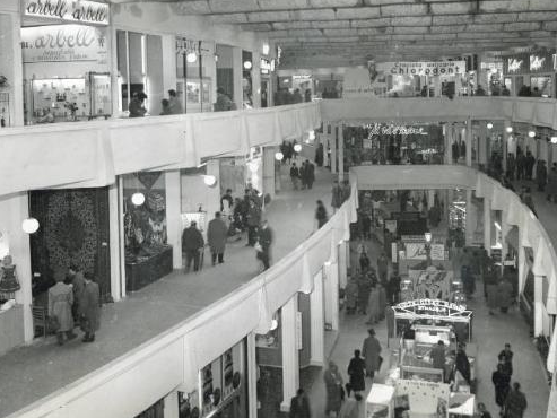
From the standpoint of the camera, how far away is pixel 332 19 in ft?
80.7

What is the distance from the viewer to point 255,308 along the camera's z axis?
16.4 meters

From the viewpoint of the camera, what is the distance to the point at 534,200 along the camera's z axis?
3165 cm

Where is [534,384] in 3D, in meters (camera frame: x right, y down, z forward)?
(7.05, 4.83, 21.36)

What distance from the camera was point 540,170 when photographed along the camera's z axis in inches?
1352

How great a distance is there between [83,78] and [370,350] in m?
10.7

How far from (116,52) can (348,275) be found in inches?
707

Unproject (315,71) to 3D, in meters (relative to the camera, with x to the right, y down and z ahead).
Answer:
(3.42, -12.59, 71.01)

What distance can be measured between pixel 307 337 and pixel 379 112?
20881 mm

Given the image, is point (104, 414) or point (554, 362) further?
point (554, 362)

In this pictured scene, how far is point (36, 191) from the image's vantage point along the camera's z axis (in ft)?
55.6

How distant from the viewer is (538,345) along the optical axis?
24.6 metres

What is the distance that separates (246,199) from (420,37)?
12735mm

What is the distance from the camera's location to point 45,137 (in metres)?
13.4

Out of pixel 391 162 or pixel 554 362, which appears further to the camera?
pixel 391 162

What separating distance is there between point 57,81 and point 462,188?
26.4 meters

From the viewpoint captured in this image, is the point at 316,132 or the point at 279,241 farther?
the point at 316,132

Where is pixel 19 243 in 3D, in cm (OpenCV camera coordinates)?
(-510, 68, 1514)

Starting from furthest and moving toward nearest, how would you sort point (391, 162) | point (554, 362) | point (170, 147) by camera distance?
point (391, 162)
point (170, 147)
point (554, 362)

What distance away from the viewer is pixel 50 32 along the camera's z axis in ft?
66.1

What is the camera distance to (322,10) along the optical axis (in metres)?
24.0

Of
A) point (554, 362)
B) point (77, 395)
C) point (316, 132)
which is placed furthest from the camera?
point (316, 132)

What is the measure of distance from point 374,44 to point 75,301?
988 inches
